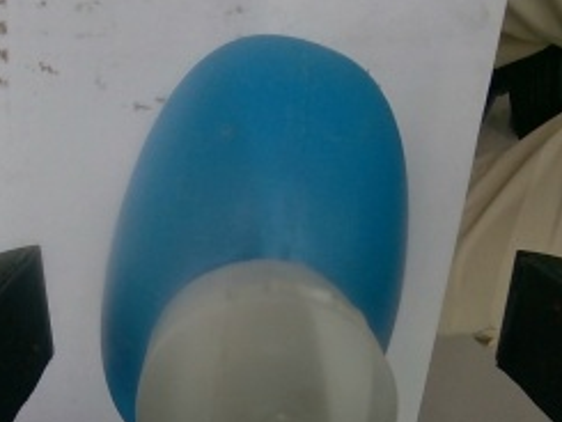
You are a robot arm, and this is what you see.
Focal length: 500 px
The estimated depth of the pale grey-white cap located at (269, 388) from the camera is 5.5 centimetres.
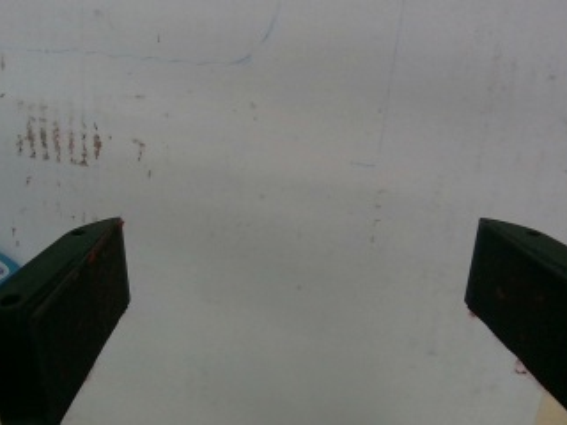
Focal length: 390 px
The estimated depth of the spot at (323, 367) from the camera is 24.9 centimetres.
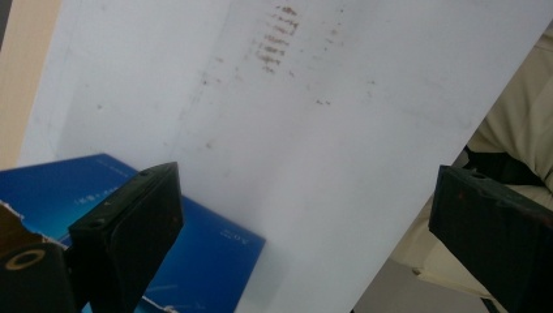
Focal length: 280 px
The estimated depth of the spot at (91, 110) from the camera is 35.5 centimetres.
